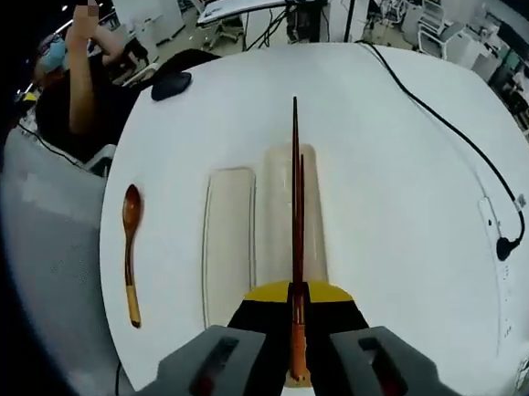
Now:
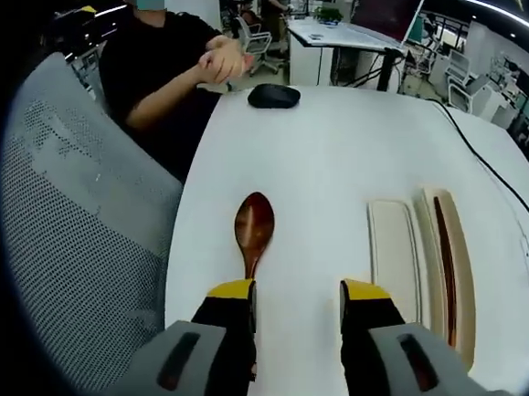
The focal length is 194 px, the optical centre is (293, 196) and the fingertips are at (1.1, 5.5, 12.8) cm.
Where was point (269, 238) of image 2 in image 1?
[139, 218]
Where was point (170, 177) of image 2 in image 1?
[97, 178]
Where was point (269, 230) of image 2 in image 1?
[137, 212]
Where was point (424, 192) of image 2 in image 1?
[268, 154]
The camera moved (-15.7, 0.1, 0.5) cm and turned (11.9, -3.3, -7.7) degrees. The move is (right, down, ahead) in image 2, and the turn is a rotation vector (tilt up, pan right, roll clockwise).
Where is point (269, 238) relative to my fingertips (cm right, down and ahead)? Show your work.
In image 1: (139, 218)
Lens distortion: too large to triangulate
Estimated depth ≈ 17.7 cm
Right of the camera ≈ -2.2 cm
Down from the camera ≈ 4.0 cm
Offset = (right, down, depth) − fingertips = (-2.2, 4.0, 17.7) − (1.1, 5.5, 12.8) = (-3.3, -1.5, 4.9) cm
Would the fingertips close on that exact spot? no
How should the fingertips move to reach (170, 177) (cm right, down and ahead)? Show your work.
In image 1: (97, 178)
Lens distortion: too large to triangulate
Estimated depth ≈ 21.6 cm
Right of the camera ≈ -16.2 cm
Down from the camera ≈ -2.4 cm
Offset = (right, down, depth) − fingertips = (-16.2, -2.4, 21.6) − (1.1, 5.5, 12.8) = (-17.3, -7.9, 8.8) cm
Would the fingertips close on that exact spot? no
